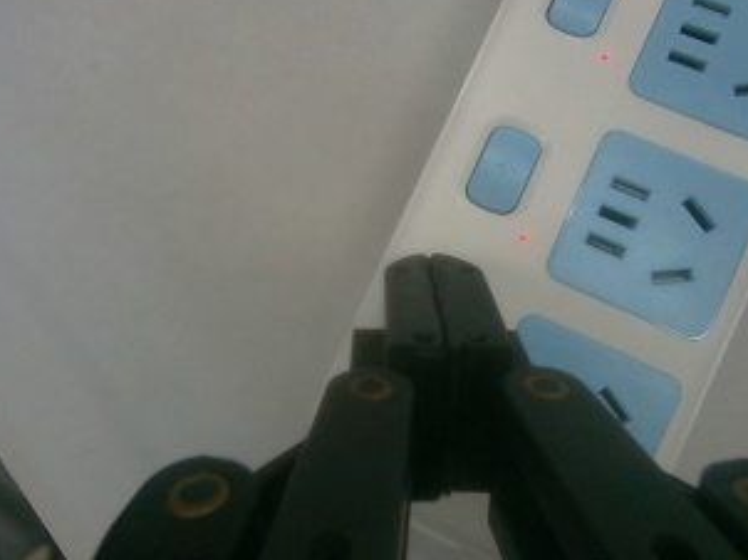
Which of the image's two halves, left or right, should you print if you want the blue switch in the print?
right
Would pulling the power strip to the right bring it closer to the centre of the photo?
no
